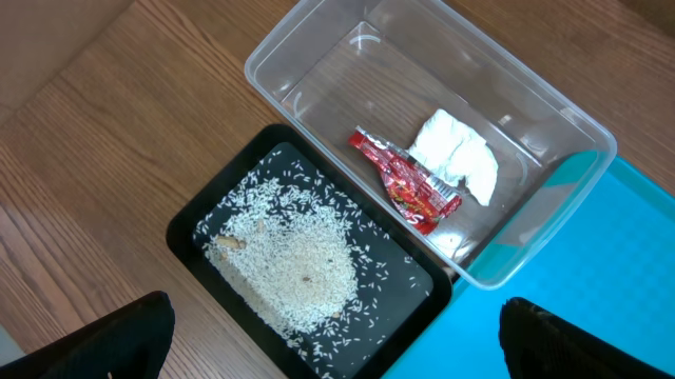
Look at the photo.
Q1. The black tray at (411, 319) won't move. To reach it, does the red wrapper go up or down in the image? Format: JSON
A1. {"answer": "down"}

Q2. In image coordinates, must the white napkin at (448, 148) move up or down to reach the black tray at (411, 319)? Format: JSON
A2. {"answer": "down"}

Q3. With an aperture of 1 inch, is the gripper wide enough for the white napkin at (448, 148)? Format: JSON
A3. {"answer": false}

